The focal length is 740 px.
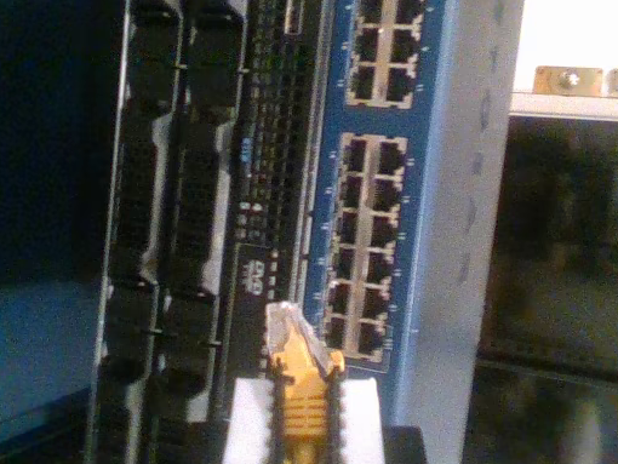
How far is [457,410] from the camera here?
43.0 centimetres

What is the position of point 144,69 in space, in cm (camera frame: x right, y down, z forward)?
(-6.7, -6.7, 30.5)

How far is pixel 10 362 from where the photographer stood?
0.450m

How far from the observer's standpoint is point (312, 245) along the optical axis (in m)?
0.291

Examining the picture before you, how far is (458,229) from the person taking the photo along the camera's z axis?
1.165 ft

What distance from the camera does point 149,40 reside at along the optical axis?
0.305 metres

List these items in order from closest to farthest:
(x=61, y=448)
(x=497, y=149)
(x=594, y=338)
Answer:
(x=497, y=149) < (x=61, y=448) < (x=594, y=338)

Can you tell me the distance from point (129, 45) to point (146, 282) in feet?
0.325

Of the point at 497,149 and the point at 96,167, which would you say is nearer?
the point at 497,149

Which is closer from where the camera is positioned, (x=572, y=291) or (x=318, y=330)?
(x=318, y=330)

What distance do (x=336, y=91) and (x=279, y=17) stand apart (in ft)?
0.117

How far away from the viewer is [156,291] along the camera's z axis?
11.89 inches

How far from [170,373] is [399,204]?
117mm

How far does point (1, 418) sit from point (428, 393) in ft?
0.876

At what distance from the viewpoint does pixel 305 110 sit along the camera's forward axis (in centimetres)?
28.2

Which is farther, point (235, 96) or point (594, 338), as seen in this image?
point (594, 338)

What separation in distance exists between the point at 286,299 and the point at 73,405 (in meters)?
0.289

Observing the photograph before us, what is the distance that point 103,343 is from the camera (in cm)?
31.2

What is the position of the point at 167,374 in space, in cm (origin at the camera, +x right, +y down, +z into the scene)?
(-5.8, 5.9, 30.4)

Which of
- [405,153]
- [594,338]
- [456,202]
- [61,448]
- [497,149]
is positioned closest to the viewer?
[405,153]

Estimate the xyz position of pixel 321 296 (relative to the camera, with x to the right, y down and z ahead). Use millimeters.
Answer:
(5, 25, 292)

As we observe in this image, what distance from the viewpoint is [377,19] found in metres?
0.281

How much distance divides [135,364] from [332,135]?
125mm
